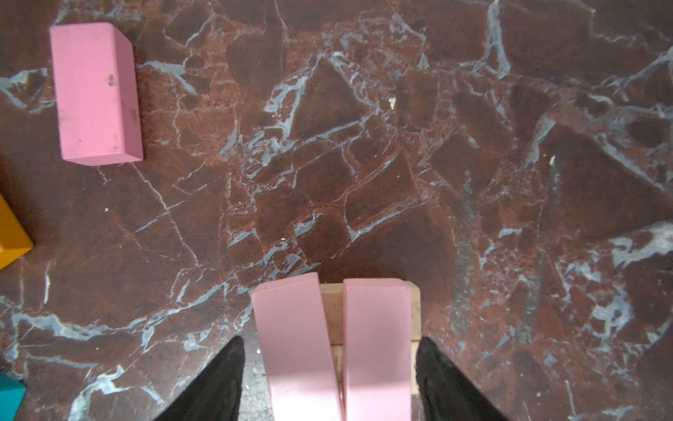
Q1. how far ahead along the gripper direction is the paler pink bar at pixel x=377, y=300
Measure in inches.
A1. 0.7 inches

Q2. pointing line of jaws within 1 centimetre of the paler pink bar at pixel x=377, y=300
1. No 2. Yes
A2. 1

